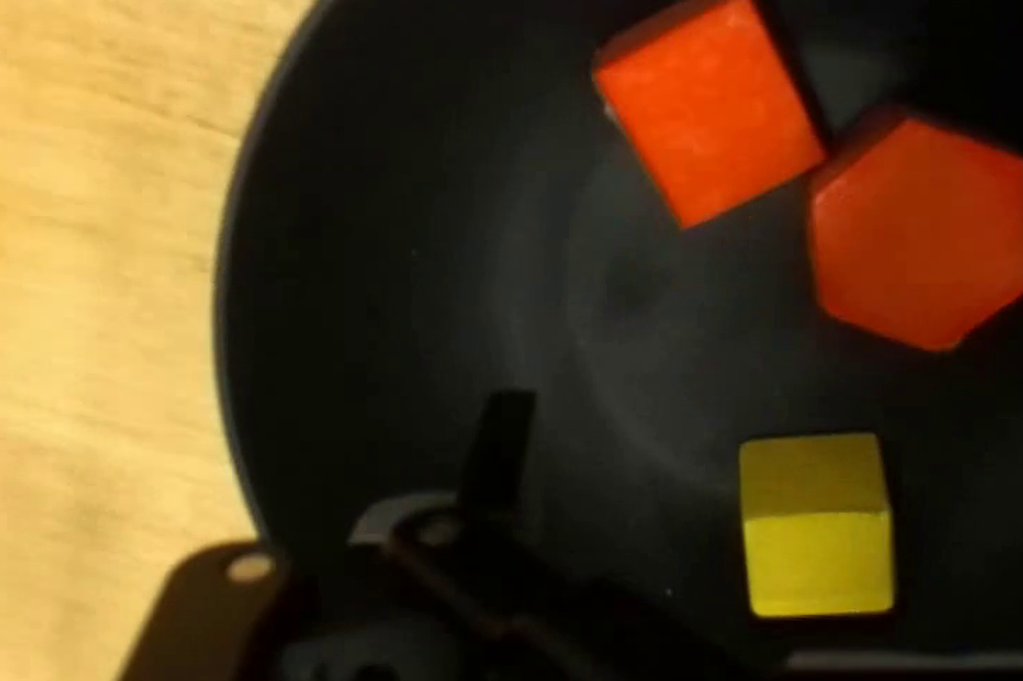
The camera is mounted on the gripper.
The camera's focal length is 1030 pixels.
> Seen from behind a backlit sign showing this photo, does the bright red square-faced block at (711,107) appear to the right or left of the red hexagonal block at (926,236)?
right
> Ranked by vertical place in the image, with rank 1 nearest the top edge, which of the bright red square-faced block at (711,107) or the small solid yellow block at (817,531) has the lower-numbered rank?
the bright red square-faced block
> Sliding the red hexagonal block at (926,236) straight sideways in the image until it meets the bright red square-faced block at (711,107), which direction would it travel: left or right?
left
